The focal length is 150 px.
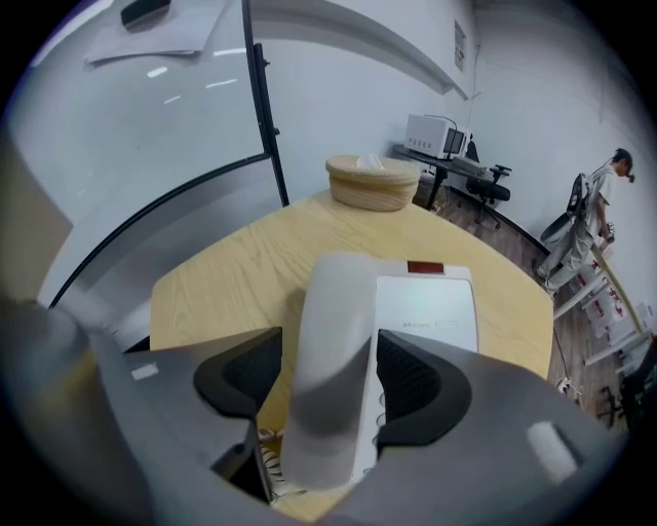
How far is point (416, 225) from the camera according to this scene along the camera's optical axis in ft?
0.96

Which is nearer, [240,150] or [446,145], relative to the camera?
[240,150]

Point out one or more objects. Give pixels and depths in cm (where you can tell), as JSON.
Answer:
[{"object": "coiled cord", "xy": [269, 468]}, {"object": "white handset", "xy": [334, 338], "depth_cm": 9.3}]

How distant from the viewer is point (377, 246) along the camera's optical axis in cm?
26.1

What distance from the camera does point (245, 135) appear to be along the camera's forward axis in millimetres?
327

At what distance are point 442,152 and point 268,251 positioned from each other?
1.16 metres

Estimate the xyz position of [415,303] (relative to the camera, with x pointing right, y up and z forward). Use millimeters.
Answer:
(76, -39, 124)

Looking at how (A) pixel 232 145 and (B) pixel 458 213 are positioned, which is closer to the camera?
(A) pixel 232 145

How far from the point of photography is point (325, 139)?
759 millimetres

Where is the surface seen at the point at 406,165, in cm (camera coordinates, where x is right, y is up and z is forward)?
(17.8, 21.6, 30.6)

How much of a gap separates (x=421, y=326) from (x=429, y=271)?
53 millimetres

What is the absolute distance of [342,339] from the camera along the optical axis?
92 mm

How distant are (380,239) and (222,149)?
17.99 inches

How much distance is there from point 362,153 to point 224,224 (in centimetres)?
99.7

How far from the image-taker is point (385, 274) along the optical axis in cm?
13.8

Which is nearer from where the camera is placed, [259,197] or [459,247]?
[459,247]

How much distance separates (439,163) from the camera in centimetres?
71.2

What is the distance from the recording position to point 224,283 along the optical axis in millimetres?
231
